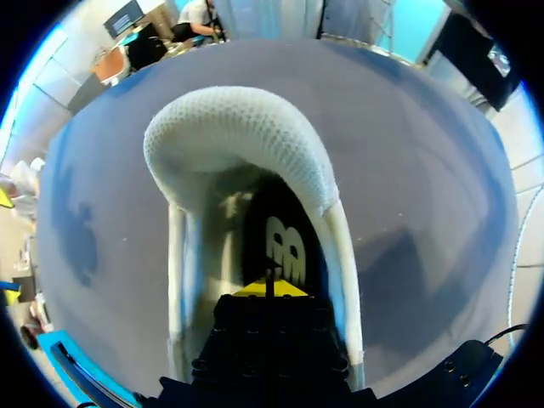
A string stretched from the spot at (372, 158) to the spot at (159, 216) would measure 0.21 m.
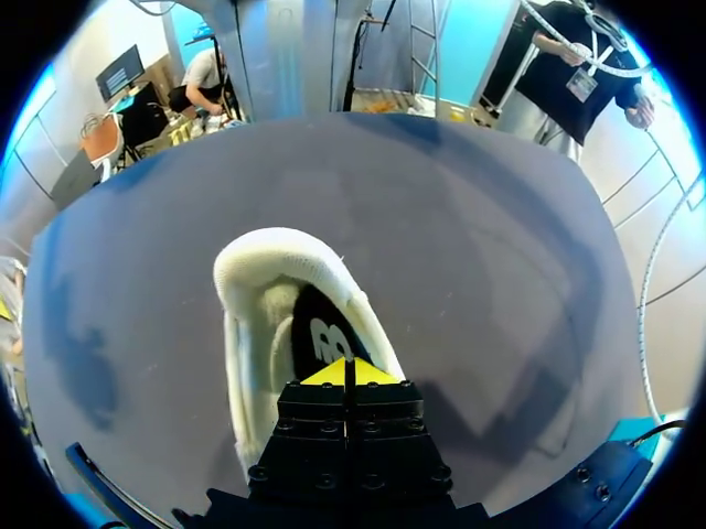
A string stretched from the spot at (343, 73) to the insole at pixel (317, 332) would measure 0.70 m.
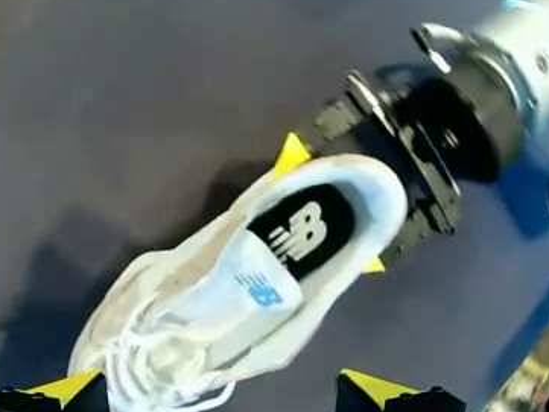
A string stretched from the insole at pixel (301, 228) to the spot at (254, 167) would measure 0.07 m.
